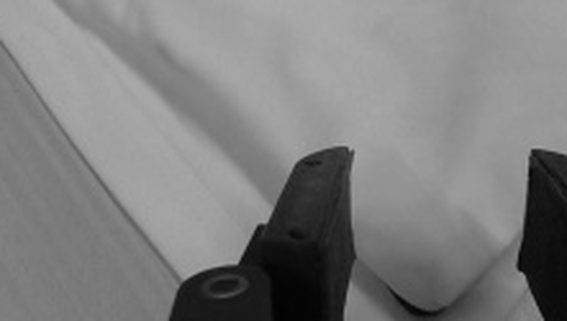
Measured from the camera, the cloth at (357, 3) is 163 mm away.
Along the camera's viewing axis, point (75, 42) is 164 mm out.
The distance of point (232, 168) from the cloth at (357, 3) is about 62 mm.
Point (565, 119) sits 142 mm from the camera.
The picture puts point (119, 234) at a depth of 141 mm.
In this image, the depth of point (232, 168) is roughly 145 mm.
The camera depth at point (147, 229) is 140 mm.
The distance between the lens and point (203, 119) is 151 mm.
